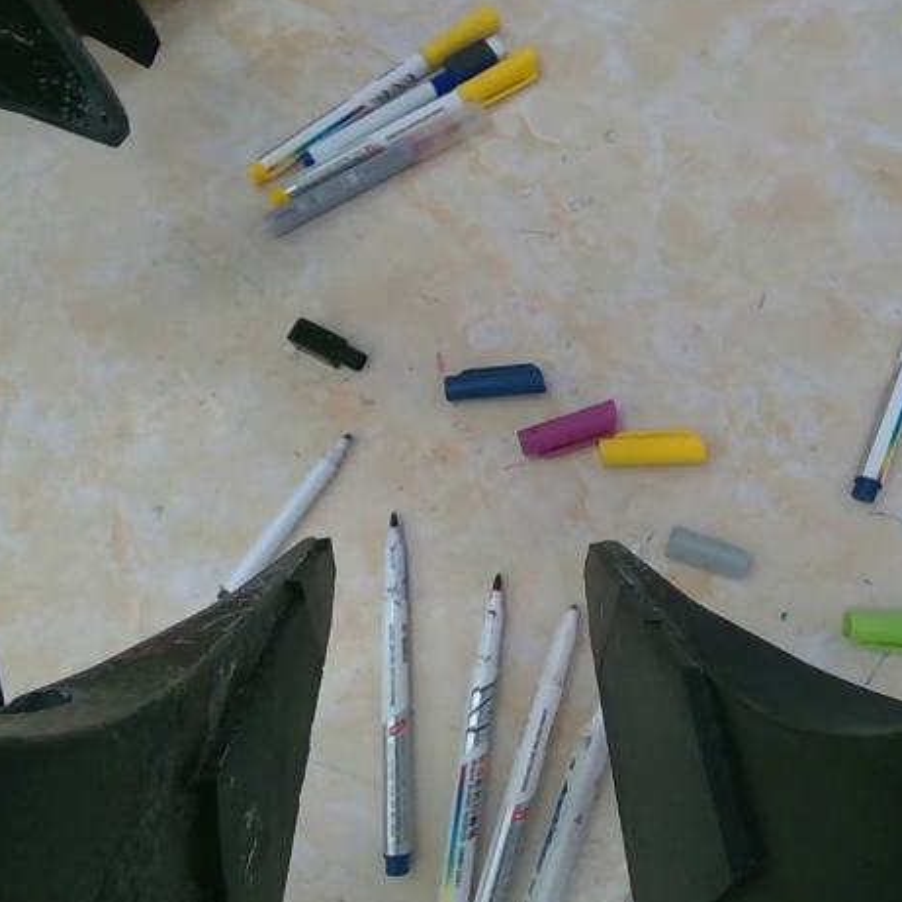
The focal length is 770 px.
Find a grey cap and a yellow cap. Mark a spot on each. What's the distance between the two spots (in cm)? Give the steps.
Grey cap: pixel (691, 548), depth ~ 29.7 cm
Yellow cap: pixel (662, 447), depth ~ 30.7 cm
Difference across the image ~ 4.1 cm
Depth difference = 30.7 - 29.7 = 1.0 cm
Total distance = sqrt(difference across the image**2 + depth difference**2) = sqrt(4.1**2 + 1.0**2) = 4.2 cm
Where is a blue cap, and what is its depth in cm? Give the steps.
Position in the image: (505, 378)
Edges: (444, 386), (542, 378)
Apparent size = sqrt((542 - 444)**2 + (386 - 378)**2) = 98 px
Physical size ~ 4.1 cm
Depth = focal length * physical size / apparent size = 770 * 4.1 / 98 = 32.2 cm
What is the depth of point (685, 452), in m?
0.306
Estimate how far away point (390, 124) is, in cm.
35.6
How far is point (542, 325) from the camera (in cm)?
33.4
